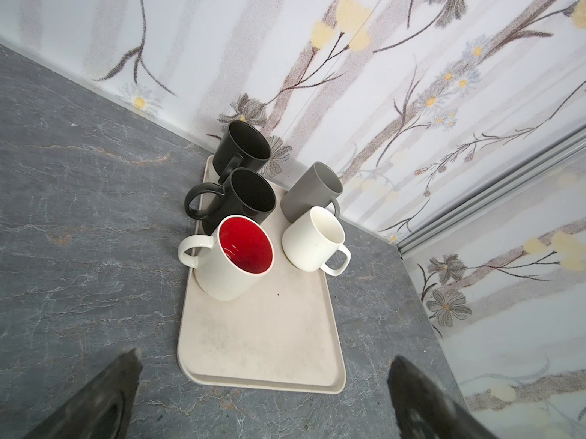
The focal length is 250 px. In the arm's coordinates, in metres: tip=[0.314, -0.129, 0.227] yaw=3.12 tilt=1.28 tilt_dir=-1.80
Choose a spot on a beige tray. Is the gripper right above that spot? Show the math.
Beige tray: pixel (263, 340)
Spot straight below the gripper: (120, 430)
Error right in the picture ≈ 0.153 m
Error up in the picture ≈ 0.101 m
Picture right, in the arm's axes = (cos(yaw), sin(yaw)) = (cos(3.12), sin(3.12)) = (-1.000, 0.022)
Picture up, in the arm's axes = (-sin(yaw), cos(yaw)) = (-0.022, -1.000)
Move = error right · picture right + error up · picture up = 0.153 · (-1.000, 0.022) + 0.101 · (-0.022, -1.000) = (-0.155, -0.098) m
New position = tip + move = (0.314, -0.129) + (-0.155, -0.098) = (0.159, -0.227) m
Distance to move = √((-0.155)² + (-0.098)²) = 0.183 m
Lined up (within 0.02 m)? 0.183 ≥ 0.02, so no
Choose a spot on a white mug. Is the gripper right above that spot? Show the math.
White mug: pixel (313, 238)
Spot straight below the gripper: (120, 430)
Error right in the picture ≈ 0.205 m
Error up in the picture ≈ 0.246 m
Picture right, in the arm's axes = (cos(yaw), sin(yaw)) = (cos(3.12), sin(3.12)) = (-1.000, 0.022)
Picture up, in the arm's axes = (-sin(yaw), cos(yaw)) = (-0.022, -1.000)
Move = error right · picture right + error up · picture up = 0.205 · (-1.000, 0.022) + 0.246 · (-0.022, -1.000) = (-0.210, -0.241) m
New position = tip + move = (0.314, -0.129) + (-0.210, -0.241) = (0.104, -0.370) m
Distance to move = √((-0.210)² + (-0.241)²) = 0.320 m
Lined up (within 0.02 m)? 0.320 ≥ 0.02, so no
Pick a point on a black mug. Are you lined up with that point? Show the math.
Black mug: pixel (243, 183)
Spot straight below the gripper: (120, 430)
Error right in the picture ≈ 0.063 m
Error up in the picture ≈ 0.284 m
Picture right, in the arm's axes = (cos(yaw), sin(yaw)) = (cos(3.12), sin(3.12)) = (-1.000, 0.022)
Picture up, in the arm's axes = (-sin(yaw), cos(yaw)) = (-0.022, -1.000)
Move = error right · picture right + error up · picture up = 0.063 · (-1.000, 0.022) + 0.284 · (-0.022, -1.000) = (-0.069, -0.283) m
New position = tip + move = (0.314, -0.129) + (-0.069, -0.283) = (0.245, -0.412) m
Distance to move = √((-0.069)² + (-0.283)²) = 0.291 m
Lined up (within 0.02 m)? 0.291 ≥ 0.02, so no
